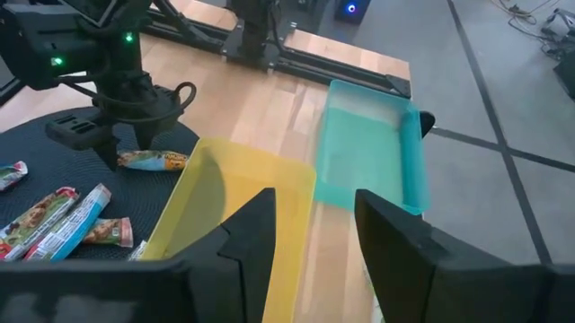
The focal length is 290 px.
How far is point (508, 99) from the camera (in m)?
2.422
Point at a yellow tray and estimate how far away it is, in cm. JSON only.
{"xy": [230, 170], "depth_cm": 48.8}
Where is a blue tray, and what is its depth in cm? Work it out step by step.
Position in the image: (370, 147)
Opposite edges: (318, 143), (422, 150)
Size in pixels = √((422 − 318)² + (150 − 143)²) = 104 px
True size ≈ 19.1 cm
Depth = focal length × true size ÷ size in pixels = 290 × 19.1 ÷ 104 = 53.3 cm
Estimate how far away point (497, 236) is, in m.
1.582
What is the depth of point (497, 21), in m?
3.348
